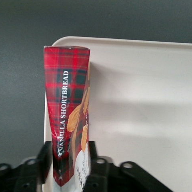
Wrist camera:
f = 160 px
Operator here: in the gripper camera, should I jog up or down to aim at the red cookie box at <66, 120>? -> up
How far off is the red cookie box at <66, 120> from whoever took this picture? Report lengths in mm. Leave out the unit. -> 133
